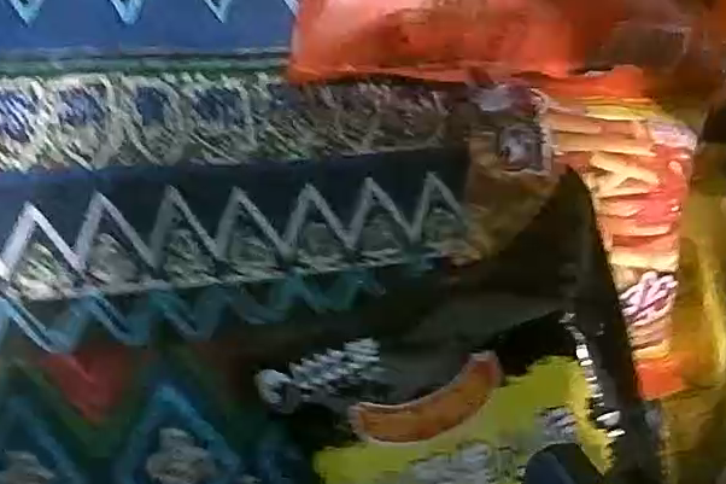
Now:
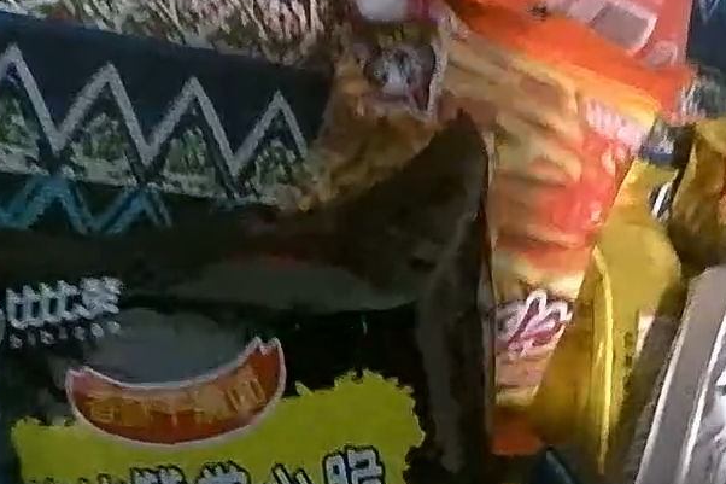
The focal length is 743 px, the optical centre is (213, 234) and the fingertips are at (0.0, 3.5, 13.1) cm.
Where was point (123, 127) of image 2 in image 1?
[329, 227]
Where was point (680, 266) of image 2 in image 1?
out of view
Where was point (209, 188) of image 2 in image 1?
[400, 256]
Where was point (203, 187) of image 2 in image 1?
[395, 256]
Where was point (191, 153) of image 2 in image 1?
[381, 234]
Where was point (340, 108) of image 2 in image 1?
[479, 174]
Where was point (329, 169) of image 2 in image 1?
[481, 219]
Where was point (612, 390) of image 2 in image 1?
[722, 326]
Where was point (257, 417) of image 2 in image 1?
[485, 404]
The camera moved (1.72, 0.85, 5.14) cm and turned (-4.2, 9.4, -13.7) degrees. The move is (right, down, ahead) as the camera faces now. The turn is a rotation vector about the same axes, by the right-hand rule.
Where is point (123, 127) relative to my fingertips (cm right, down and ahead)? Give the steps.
In image 1: (329, 227)
Lens distortion: small
Corrected for the turn = (329, 227) rotated by (4.2, -9.4, 13.7) degrees = (212, 186)
Shift in x = 212 - 123 = 89 px
Pixels from centre = 212 - 213 = -1 px
Depth = (focal length * move right - pixels from centre * move ahead) / shift = (743 * 1.72 - (-1) * 5.14) / 89 = (1277.96 - (-5.14)) / 89 = 1283.1 / 89 = 14.4 cm
Right of the camera = (x - centre x) * depth / focal length = (123 - 213) * 14.4 / 743 = -1.7 cm
Down from the camera = (y - centre y) * depth / focal length = (127 - 234) * 14.4 / 743 = -2.1 cm
From the fingertips = (right, down, depth) - fingertips = (-1.7, -2.1, 14.4) - (0.0, 3.5, 13.1) = (-1.7, -5.6, 1.3) cm
Would closing now pinch that exact spot? no
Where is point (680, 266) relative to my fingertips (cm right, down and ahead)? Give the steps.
In image 1: out of view, so can't triangulate
Estimated depth: about 16.7 cm
Right of the camera: about 12.3 cm
Down from the camera: about 0.8 cm
From the fingertips = (right, down, depth) - fingertips = (12.3, 0.8, 16.7) - (0.0, 3.5, 13.1) = (12.3, -2.7, 3.6) cm
Would closing now pinch that exact spot? no
